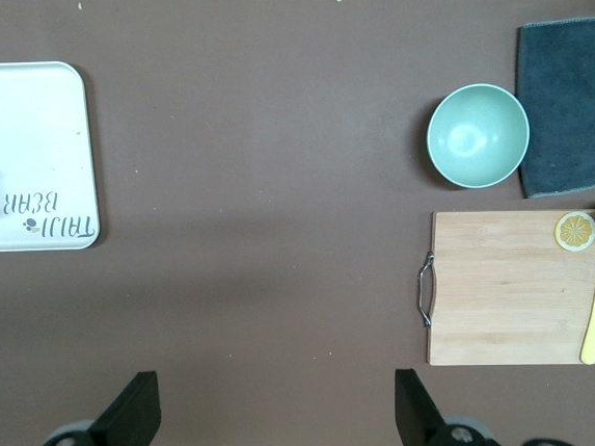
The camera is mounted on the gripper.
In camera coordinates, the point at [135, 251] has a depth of 24.0in.
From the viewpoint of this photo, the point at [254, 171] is 23.1in away.
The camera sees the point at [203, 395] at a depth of 25.1in.
